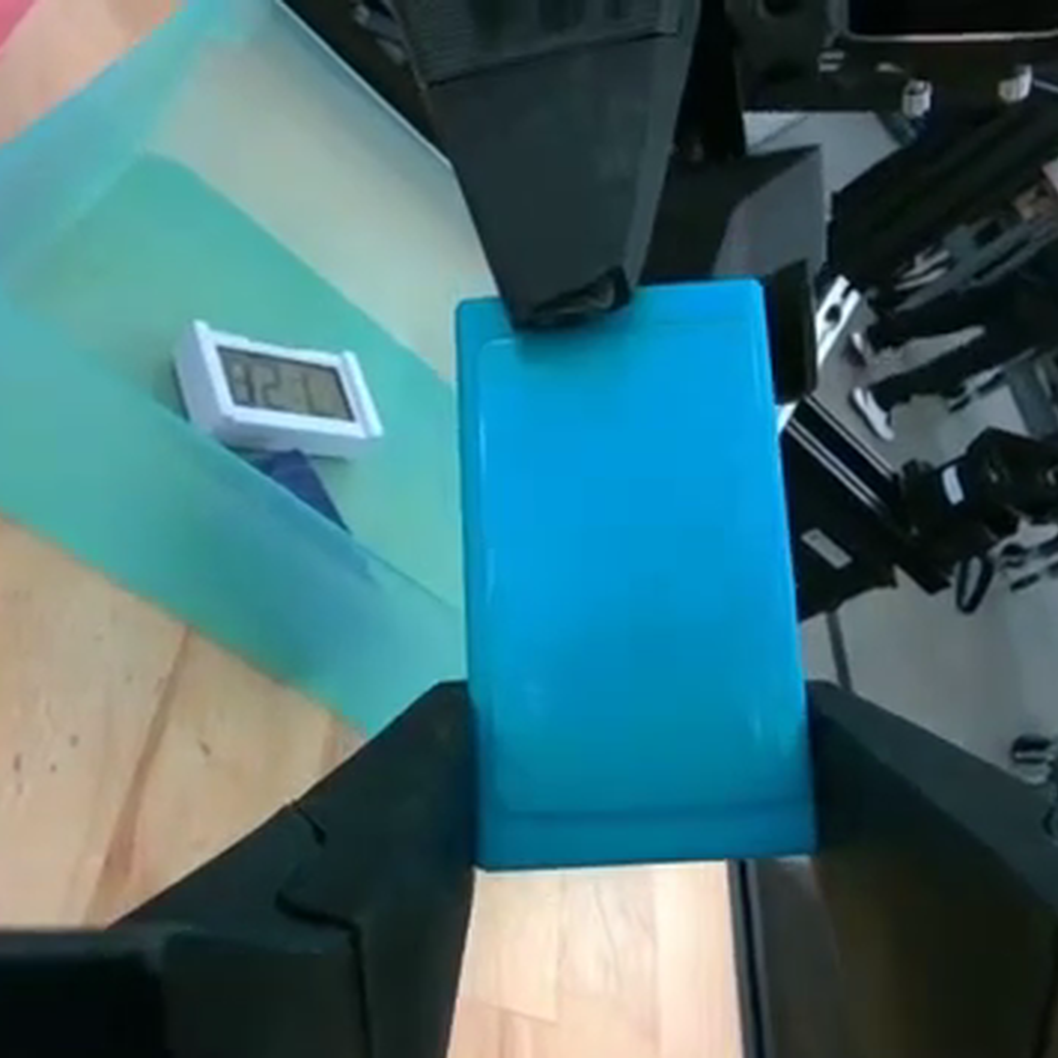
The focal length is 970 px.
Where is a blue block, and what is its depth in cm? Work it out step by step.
Pixel: (636, 675)
Opposite edges: (617, 314), (646, 859)
Size in the image = sqrt((646 - 617)^2 + (859 - 314)^2) = 546 px
Real size: about 5.6 cm
Depth = focal length * real size / size in the image = 970 * 5.6 / 546 = 9.9 cm
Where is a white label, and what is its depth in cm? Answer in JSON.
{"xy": [827, 549], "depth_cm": 67.3}
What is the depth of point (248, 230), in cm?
34.4
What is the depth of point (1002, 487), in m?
0.655
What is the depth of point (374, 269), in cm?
36.5
